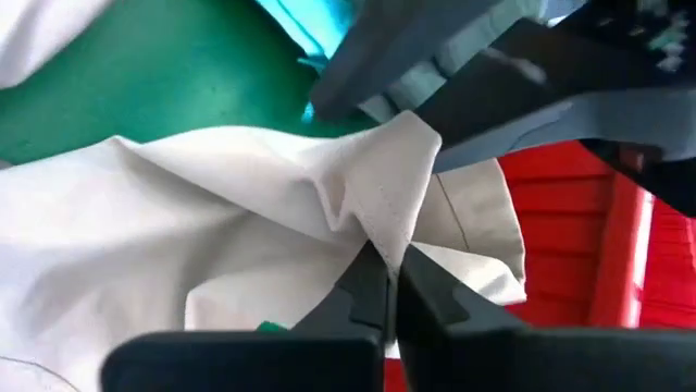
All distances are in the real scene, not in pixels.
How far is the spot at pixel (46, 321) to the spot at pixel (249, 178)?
The spot at pixel (46, 321) and the spot at pixel (249, 178) sit about 12.8 cm from each other.
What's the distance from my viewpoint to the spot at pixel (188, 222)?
From the viewpoint of this photo, the spot at pixel (188, 222) is 18.2 cm away.
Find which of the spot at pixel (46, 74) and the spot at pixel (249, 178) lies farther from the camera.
Measured from the camera, the farther of the spot at pixel (46, 74) and the spot at pixel (249, 178) is the spot at pixel (46, 74).
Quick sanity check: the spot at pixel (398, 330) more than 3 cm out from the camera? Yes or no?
Yes
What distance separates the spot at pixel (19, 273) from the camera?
The spot at pixel (19, 273) lies at roughly 15.8 cm from the camera.
